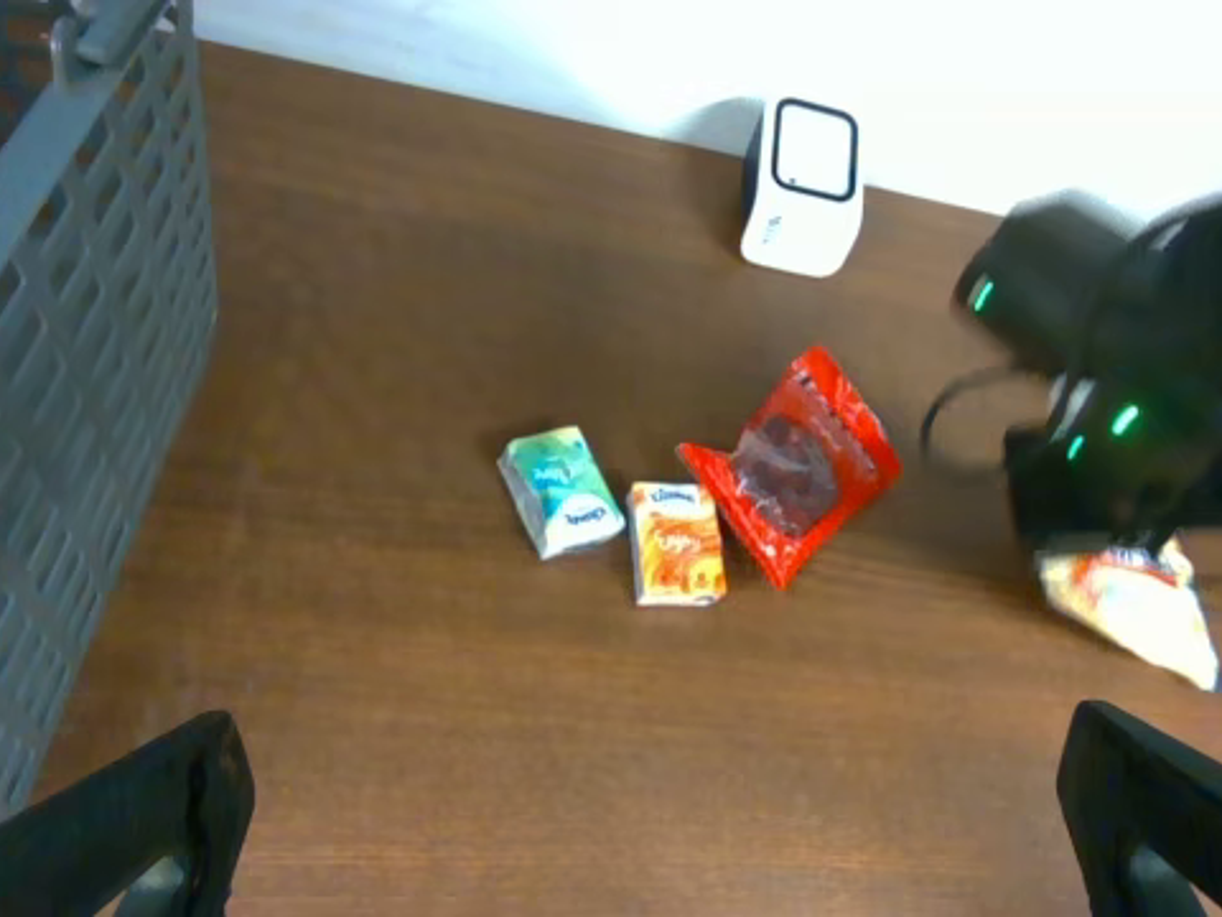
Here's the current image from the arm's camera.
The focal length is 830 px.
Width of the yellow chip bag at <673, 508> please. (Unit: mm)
54
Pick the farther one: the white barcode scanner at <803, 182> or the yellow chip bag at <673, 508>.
white barcode scanner
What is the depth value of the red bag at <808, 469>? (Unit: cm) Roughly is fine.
55
